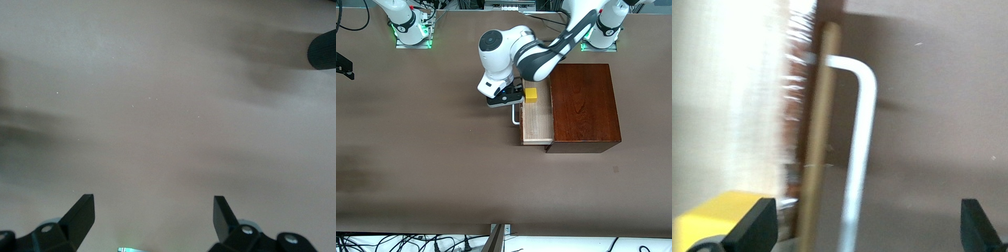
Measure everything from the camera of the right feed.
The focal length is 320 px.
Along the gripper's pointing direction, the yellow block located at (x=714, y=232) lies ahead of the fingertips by 21 millimeters.
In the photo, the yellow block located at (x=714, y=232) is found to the left of the gripper.
